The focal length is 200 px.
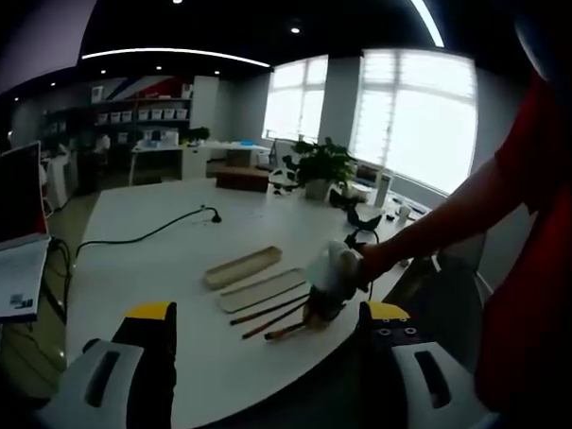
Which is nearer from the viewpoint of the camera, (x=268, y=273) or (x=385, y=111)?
(x=268, y=273)

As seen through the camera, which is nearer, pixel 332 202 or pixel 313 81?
pixel 332 202

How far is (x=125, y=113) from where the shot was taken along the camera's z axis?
348.1 cm

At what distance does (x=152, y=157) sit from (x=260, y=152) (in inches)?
117.04

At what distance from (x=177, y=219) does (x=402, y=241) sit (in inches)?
25.59

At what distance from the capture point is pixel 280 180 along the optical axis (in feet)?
3.64

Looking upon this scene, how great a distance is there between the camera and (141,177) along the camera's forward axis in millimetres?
3239

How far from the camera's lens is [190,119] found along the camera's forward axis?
4.72 metres

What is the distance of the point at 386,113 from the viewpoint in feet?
7.51

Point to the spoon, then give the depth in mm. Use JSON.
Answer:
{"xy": [285, 332], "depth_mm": 338}

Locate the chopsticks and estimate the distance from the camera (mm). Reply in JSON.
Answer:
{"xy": [264, 312], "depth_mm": 389}

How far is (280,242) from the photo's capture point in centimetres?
66.6

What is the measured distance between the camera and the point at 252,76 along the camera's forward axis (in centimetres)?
461.7

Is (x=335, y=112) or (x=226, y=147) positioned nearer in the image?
(x=335, y=112)

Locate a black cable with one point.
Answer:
[150, 231]

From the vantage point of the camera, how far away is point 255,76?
453.3 cm

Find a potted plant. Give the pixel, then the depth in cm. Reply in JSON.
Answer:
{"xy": [320, 163], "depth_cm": 109.5}

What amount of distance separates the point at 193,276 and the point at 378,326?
0.47m

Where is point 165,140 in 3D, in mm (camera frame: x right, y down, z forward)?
(-2023, -1264, 2786)

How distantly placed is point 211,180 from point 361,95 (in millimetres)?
2611

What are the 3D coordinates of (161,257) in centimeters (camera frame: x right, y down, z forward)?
(-34.6, 12.1, 47.2)
